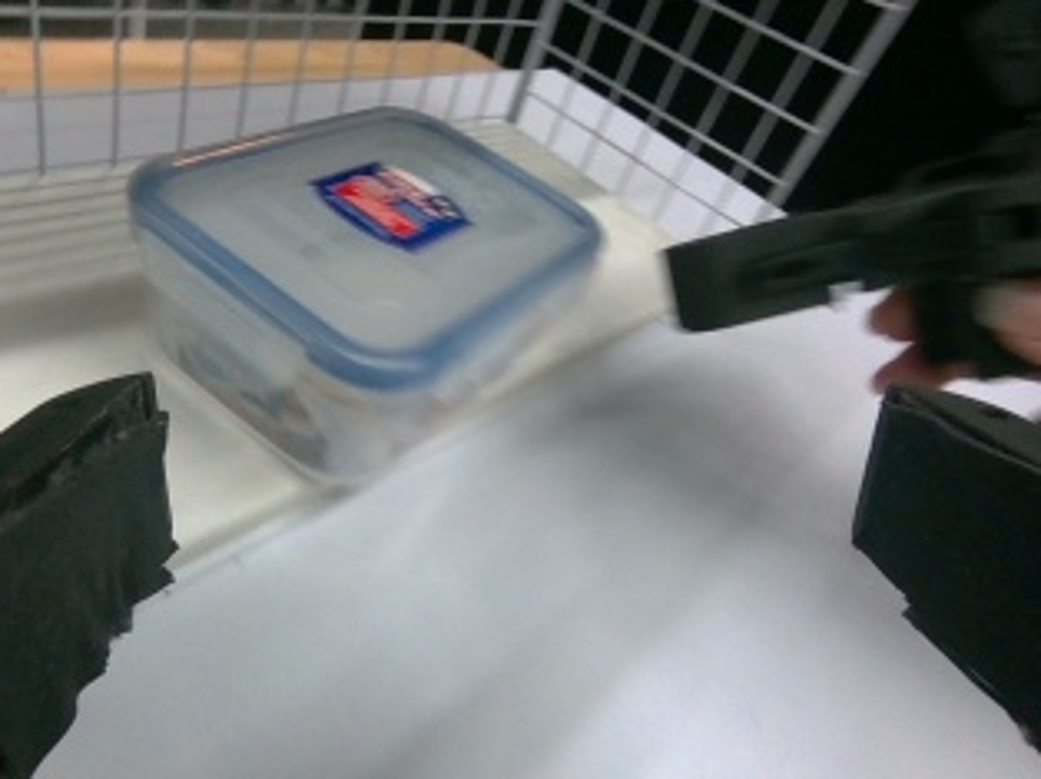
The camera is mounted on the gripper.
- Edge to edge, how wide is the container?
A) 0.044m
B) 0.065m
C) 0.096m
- C)
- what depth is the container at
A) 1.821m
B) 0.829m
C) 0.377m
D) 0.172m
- D)
